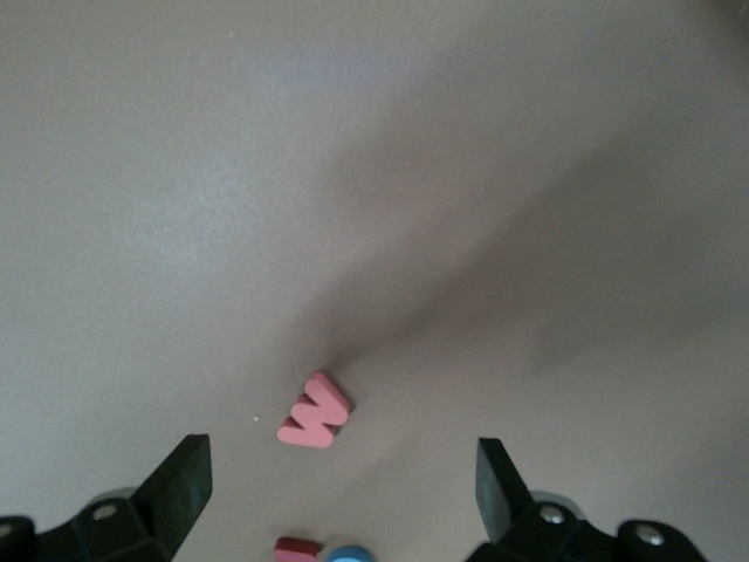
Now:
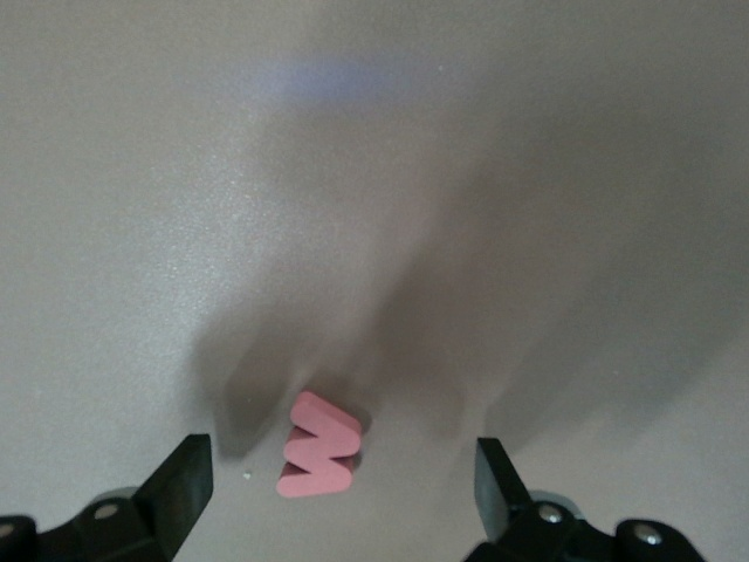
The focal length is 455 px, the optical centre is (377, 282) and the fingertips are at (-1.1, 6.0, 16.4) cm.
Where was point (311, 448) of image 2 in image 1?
[311, 413]
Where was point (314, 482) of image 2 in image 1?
[306, 437]
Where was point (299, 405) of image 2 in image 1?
[311, 381]
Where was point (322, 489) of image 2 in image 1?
[310, 443]
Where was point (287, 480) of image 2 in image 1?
[286, 430]
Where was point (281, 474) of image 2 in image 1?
[282, 424]
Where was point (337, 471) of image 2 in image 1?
[324, 433]
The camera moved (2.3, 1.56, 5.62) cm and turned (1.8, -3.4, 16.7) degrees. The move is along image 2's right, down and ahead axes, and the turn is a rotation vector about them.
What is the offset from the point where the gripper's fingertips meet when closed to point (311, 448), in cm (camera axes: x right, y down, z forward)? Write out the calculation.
Match in image 1: (311, 413)
Lens distortion: small
Corrected for the turn = (311, 413) rotated by (-1.8, 3.4, -16.7) degrees = (380, 438)
Shift in x = 380 - 311 = 69 px
Pixels from centre = 380 - 377 = 3 px
Depth = (focal length × move right - pixels from centre × move ahead) / shift = (455 × 2.3 - 3 × 5.62) / 69 = (1046.5 - 16.86) / 69 = 1029.64 / 69 = 14.9 cm
Right of the camera = (x - centre x) × depth / focal length = (311 - 377) × 14.9 / 455 = -2.2 cm
Down from the camera = (y - centre y) × depth / focal length = (448 - 282) × 14.9 / 455 = 5.4 cm
Offset = (right, down, depth) - fingertips = (-2.2, 5.4, 14.9) - (-1.1, 6.0, 16.4) = (-1.1, -0.6, -1.5) cm
Between the fingers? yes
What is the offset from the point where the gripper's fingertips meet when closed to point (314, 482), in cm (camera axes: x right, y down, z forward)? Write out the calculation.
Match in image 1: (306, 437)
Lens distortion: small
Corrected for the turn = (306, 437) rotated by (-1.8, 3.4, -16.7) degrees = (382, 462)
Shift in x = 382 - 314 = 68 px
Pixels from centre = 382 - 377 = 5 px
Depth = (focal length × move right - pixels from centre × move ahead) / shift = (455 × 2.3 - 5 × 5.62) / 68 = (1046.5 - 28.1) / 68 = 1018.4 / 68 = 15.0 cm
Right of the camera = (x - centre x) × depth / focal length = (314 - 377) × 15.0 / 455 = -2.1 cm
Down from the camera = (y - centre y) × depth / focal length = (482 - 282) × 15.0 / 455 = 6.6 cm
Offset = (right, down, depth) - fingertips = (-2.1, 6.6, 15.0) - (-1.1, 6.0, 16.4) = (-1.0, 0.6, -1.4) cm
Between the fingers? yes
